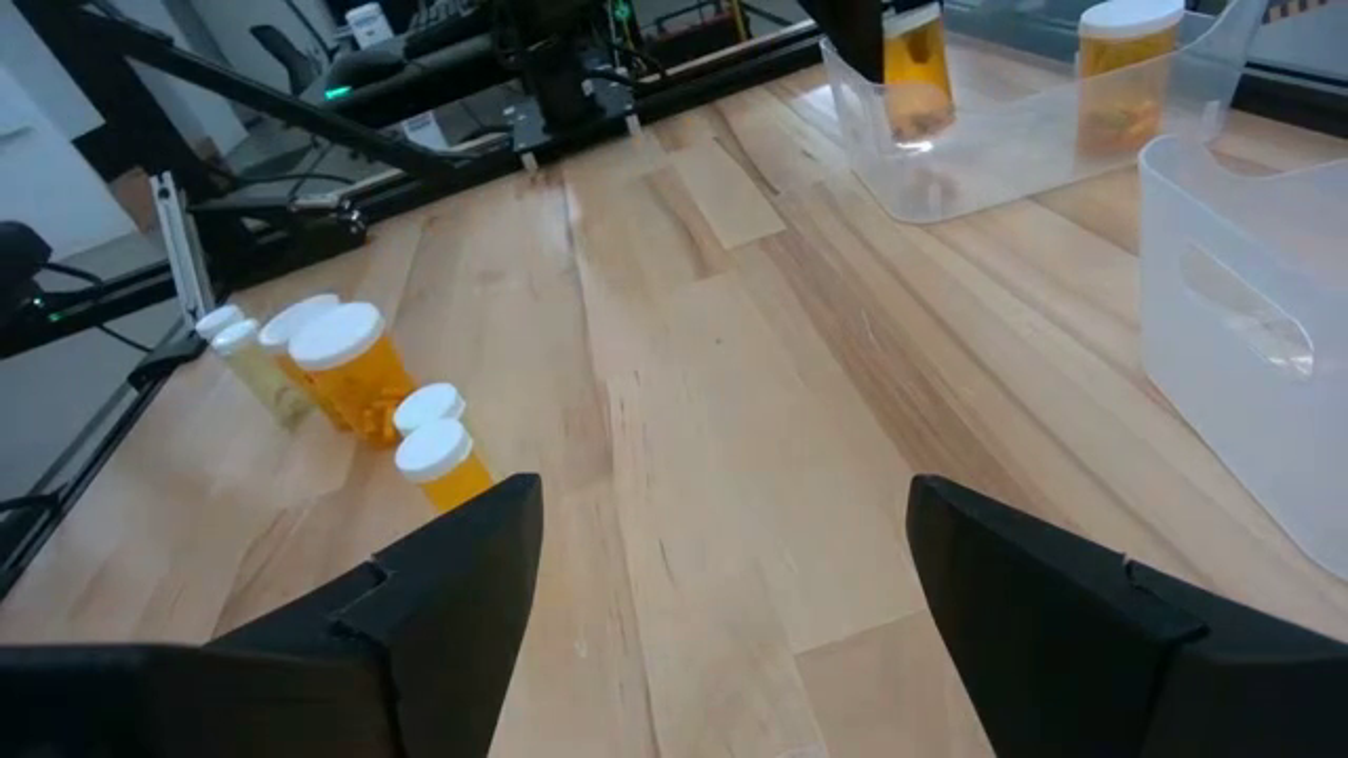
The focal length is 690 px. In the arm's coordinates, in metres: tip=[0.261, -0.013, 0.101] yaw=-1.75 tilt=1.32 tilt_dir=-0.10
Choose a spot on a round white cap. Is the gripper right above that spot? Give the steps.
Round white cap: pixel (437, 445)
Where the gripper would land: below the picture
Error right in the picture ≈ -0.113 m
Error up in the picture ≈ 0.106 m
Picture right, in the arm's axes = (cos(yaw), sin(yaw)) = (cos(-1.75), sin(-1.75)) = (-0.178, -0.984)
Picture up, in the arm's axes = (-sin(yaw), cos(yaw)) = (0.984, -0.178)
Move = error right · picture right + error up · picture up = -0.113 · (-0.178, -0.984) + 0.106 · (0.984, -0.178) = (0.124, 0.092) m
Goal = tip + move = (0.261, -0.013) + (0.124, 0.092) = (0.385, 0.079) m
Length of the move = √(0.124² + 0.092²) = 0.154 m
Lined up (within 0.02 m)? 0.154 ≥ 0.02, so no
